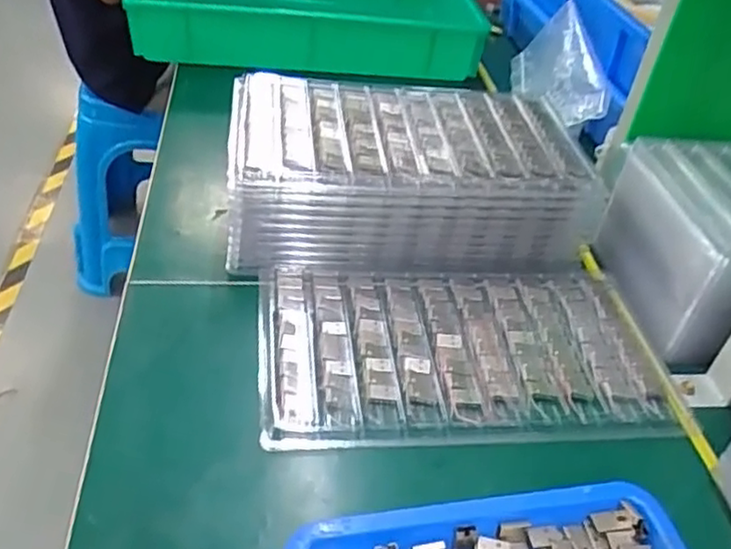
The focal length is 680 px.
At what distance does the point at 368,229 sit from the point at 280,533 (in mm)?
246

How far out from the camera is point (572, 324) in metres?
0.530

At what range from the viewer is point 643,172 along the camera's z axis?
0.578 meters

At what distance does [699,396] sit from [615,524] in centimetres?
15.4

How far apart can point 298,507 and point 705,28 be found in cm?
46.9

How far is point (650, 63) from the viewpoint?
1.875ft

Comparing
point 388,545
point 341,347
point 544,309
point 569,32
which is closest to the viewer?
point 388,545

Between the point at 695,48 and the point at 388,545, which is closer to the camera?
the point at 388,545

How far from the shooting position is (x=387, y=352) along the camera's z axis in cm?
48.6

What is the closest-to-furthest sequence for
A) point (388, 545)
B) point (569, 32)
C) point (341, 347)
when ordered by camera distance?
1. point (388, 545)
2. point (341, 347)
3. point (569, 32)

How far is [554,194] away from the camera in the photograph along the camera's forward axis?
0.537 m

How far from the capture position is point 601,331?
52.2 centimetres

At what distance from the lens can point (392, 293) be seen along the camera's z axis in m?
0.531

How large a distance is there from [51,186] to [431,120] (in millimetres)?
1751

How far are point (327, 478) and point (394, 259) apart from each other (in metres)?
0.213

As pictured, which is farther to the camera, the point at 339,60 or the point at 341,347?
the point at 339,60

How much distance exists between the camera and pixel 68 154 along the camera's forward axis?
1.985m

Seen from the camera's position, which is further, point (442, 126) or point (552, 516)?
point (442, 126)

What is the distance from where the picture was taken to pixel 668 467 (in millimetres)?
443

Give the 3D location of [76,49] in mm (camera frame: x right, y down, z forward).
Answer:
(-554, -431, 1310)

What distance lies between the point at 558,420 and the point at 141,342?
11.72 inches

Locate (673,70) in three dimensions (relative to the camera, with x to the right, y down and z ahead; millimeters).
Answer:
(254, -168, 564)

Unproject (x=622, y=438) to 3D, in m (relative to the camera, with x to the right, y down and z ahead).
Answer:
(0.171, 0.109, 0.454)
